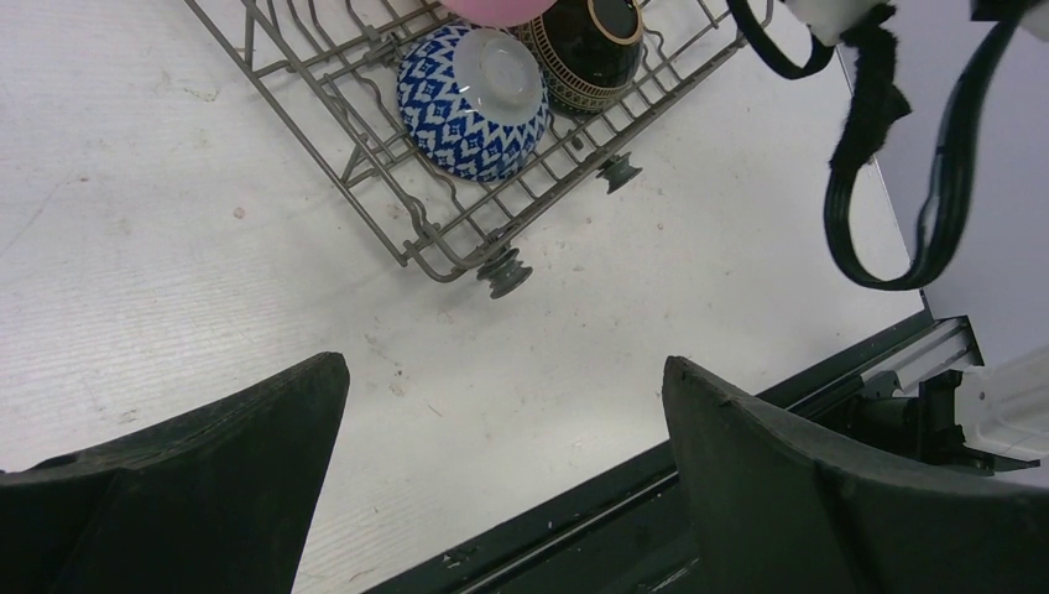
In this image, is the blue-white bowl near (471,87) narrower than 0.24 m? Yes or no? Yes.
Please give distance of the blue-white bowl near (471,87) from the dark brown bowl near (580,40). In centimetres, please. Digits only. 10.9
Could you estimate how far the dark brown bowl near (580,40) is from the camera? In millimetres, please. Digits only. 400
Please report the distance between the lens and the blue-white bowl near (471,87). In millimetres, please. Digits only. 347
